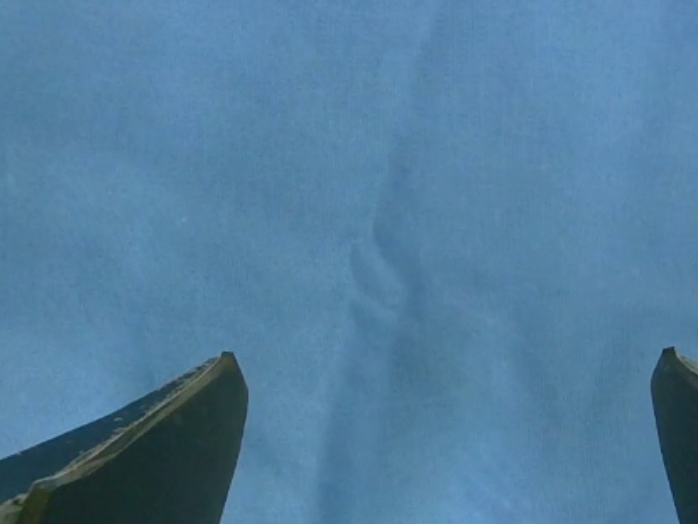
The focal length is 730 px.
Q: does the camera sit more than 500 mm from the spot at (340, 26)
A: no
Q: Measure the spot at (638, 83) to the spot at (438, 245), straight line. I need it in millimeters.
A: 97 mm or so.
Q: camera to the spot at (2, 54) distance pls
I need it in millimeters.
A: Close to 252 mm.
